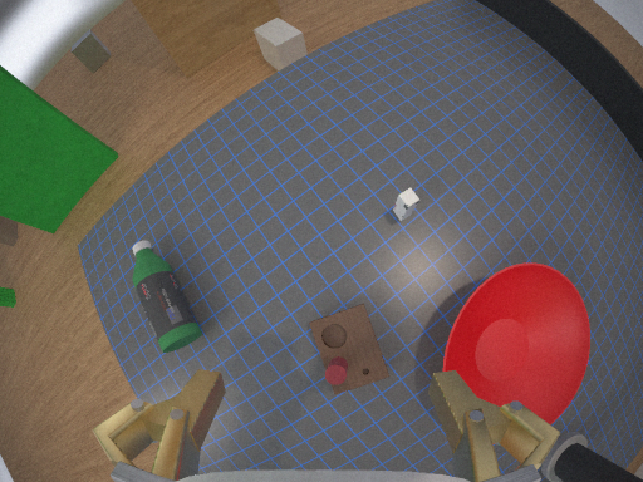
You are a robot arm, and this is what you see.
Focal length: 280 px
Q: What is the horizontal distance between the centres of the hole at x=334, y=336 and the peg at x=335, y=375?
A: 0.04 m.
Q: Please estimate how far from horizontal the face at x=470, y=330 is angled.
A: 40°.
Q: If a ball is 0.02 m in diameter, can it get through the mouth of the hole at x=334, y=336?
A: Yes.
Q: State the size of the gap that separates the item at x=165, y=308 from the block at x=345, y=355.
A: 0.15 m.
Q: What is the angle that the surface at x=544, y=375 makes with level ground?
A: 41°.
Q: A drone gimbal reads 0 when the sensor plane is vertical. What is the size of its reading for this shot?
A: 76°.
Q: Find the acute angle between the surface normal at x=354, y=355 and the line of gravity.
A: 0°.
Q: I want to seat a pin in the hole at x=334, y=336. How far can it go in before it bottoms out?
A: 0.01 m.
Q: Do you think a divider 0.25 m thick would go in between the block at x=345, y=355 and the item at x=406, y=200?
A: No.
